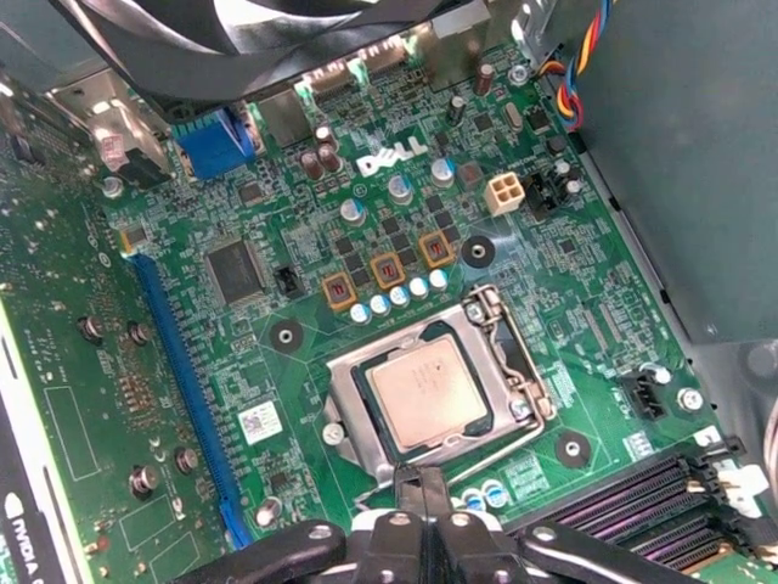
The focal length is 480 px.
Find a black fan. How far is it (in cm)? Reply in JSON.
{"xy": [192, 55], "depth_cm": 11.7}
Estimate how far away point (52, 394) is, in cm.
10.4
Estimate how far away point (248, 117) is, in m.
0.182
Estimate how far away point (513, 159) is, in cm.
18.0
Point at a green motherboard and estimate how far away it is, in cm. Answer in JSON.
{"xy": [260, 329], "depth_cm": 17.3}
